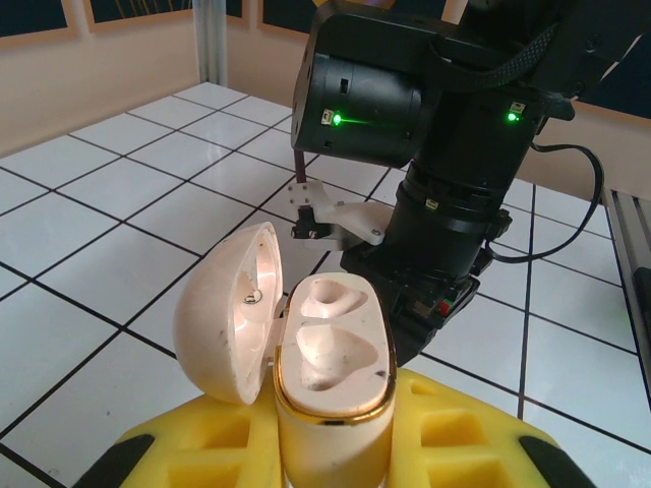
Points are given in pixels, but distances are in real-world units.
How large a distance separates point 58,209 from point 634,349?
1.892 ft

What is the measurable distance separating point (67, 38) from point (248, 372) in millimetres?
642

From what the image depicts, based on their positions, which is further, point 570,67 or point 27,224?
point 27,224

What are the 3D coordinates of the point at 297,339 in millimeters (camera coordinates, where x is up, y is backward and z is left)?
(-18, -77, 5)

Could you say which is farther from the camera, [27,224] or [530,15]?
[27,224]

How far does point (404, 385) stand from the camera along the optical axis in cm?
7.5

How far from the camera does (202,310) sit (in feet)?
0.209

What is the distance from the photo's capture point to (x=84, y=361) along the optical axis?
0.943 ft

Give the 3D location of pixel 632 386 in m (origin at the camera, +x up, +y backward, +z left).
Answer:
(-0.117, -0.332, -0.257)

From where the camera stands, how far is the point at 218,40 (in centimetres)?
75.3

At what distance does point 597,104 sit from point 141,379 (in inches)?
26.18

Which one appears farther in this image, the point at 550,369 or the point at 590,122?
the point at 590,122

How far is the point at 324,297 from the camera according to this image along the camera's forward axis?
94mm

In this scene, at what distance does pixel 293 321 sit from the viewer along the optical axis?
82mm

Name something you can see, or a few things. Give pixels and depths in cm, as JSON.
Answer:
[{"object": "open-lidded charging case", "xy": [331, 356], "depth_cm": 7.8}]

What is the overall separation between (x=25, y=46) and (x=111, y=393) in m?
0.467

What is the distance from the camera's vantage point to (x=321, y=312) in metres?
0.088

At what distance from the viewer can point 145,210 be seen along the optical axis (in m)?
0.430
